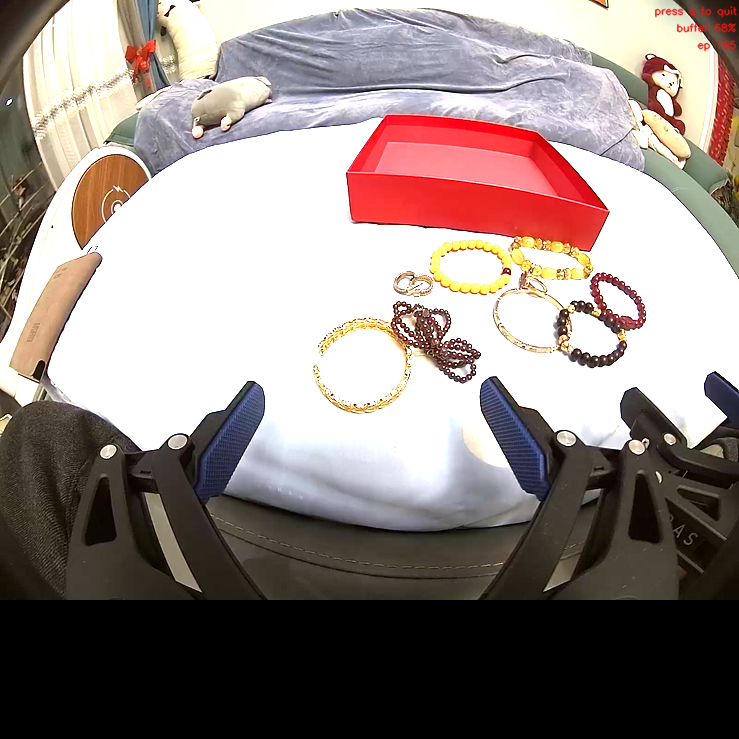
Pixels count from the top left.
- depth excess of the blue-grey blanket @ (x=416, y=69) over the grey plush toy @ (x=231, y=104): 14.5 centimetres
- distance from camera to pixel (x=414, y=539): 10.5 centimetres
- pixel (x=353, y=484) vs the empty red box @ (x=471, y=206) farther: the empty red box @ (x=471, y=206)
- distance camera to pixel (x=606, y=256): 21.3 centimetres
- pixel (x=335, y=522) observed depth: 11.4 centimetres
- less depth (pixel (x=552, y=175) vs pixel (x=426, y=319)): pixel (x=426, y=319)
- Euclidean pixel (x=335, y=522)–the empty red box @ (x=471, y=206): 24.3 centimetres
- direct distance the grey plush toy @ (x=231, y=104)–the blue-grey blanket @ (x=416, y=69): 81.3 centimetres
